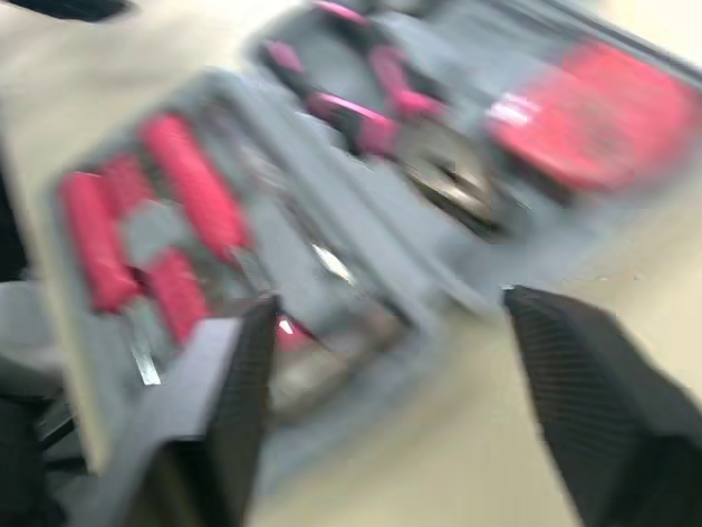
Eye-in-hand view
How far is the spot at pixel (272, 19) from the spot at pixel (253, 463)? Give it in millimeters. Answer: About 280mm
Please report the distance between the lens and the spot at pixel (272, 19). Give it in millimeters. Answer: About 278mm
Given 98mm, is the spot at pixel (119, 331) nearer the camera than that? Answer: No
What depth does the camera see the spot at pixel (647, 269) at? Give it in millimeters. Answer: About 147mm
